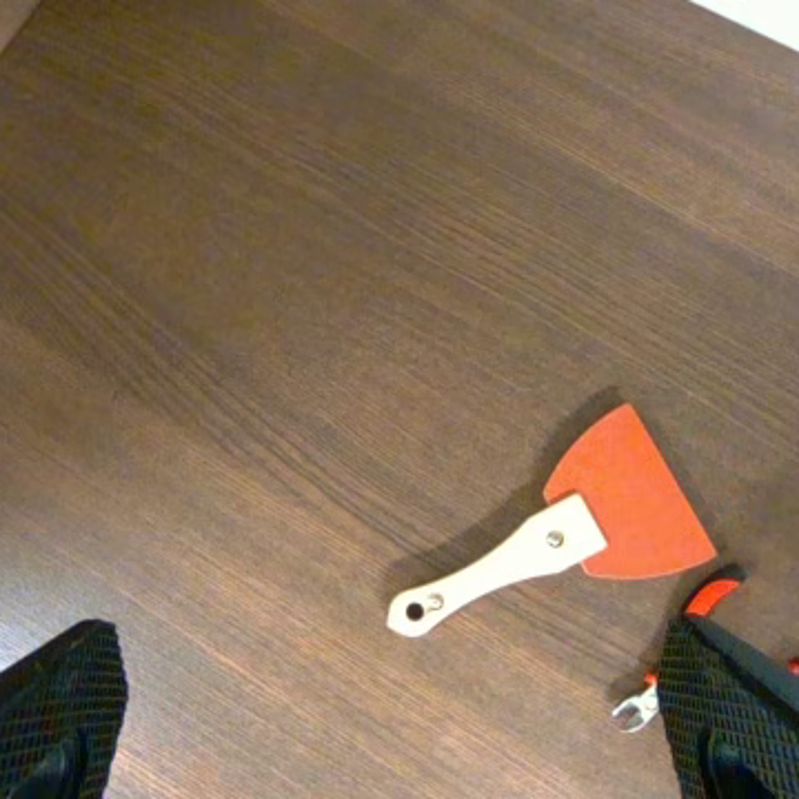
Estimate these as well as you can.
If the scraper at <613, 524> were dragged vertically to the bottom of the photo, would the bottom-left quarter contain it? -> No
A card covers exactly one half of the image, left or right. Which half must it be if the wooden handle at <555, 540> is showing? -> Left
